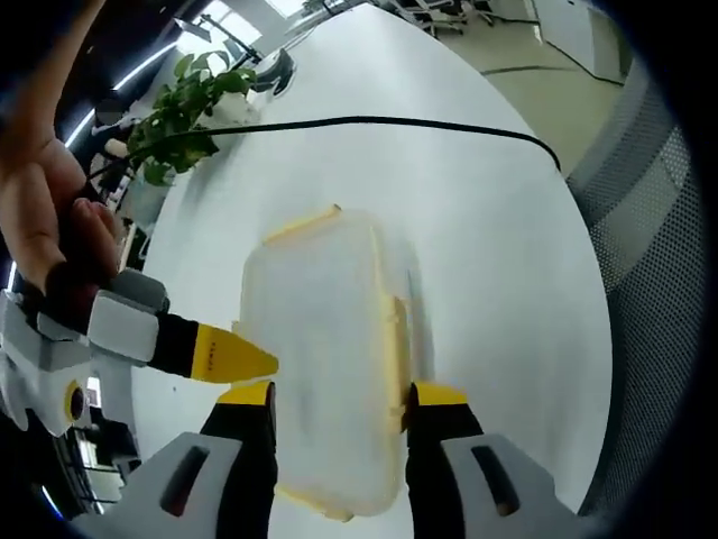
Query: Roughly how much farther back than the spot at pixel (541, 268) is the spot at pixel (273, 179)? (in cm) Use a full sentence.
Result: Seen from the camera, the spot at pixel (273, 179) lies further off than the spot at pixel (541, 268) by about 18.7 centimeters.
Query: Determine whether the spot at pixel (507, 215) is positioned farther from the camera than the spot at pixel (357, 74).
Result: no
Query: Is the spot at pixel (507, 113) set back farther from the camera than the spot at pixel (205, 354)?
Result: yes
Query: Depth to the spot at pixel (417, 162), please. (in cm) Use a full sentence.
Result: Along the camera's viewing axis, the spot at pixel (417, 162) is 20.1 centimeters out.
